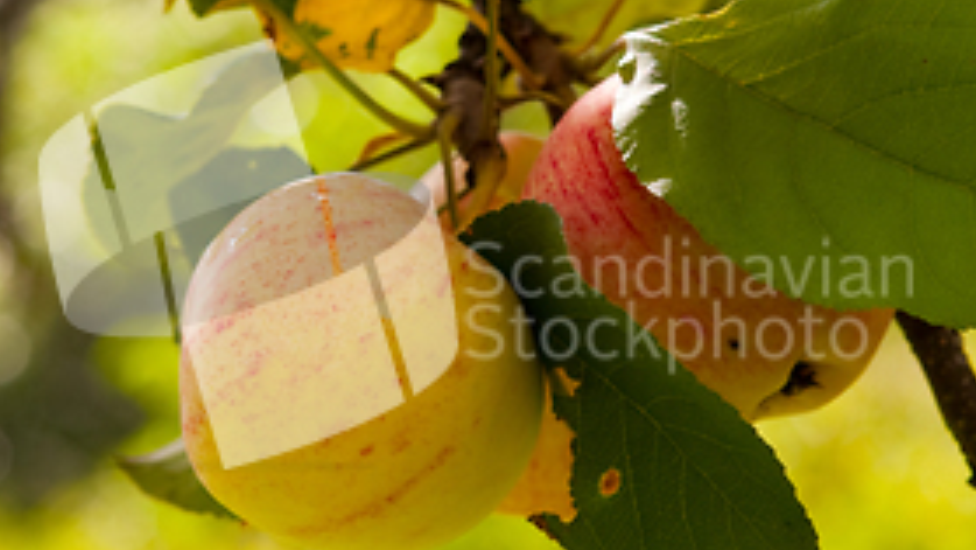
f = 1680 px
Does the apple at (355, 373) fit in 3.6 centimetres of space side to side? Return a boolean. False
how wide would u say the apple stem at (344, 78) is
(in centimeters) 0.2 centimetres
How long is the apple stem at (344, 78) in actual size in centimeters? 3.7 centimetres
